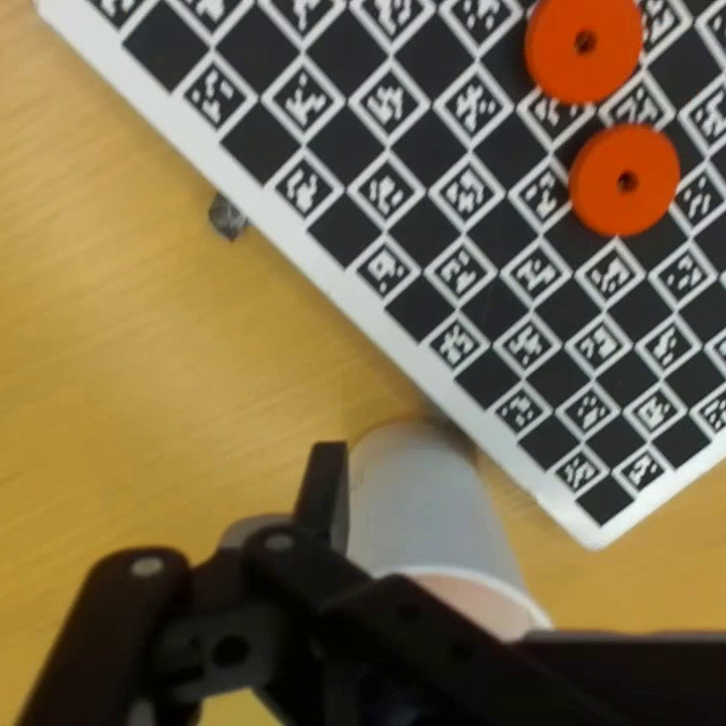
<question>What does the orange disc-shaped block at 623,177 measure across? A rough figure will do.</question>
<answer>It measures about 0.04 meters.</answer>
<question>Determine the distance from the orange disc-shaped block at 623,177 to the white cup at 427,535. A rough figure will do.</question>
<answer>approx 0.14 meters</answer>
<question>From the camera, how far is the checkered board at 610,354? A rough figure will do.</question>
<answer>Depth: 0.29 meters.</answer>
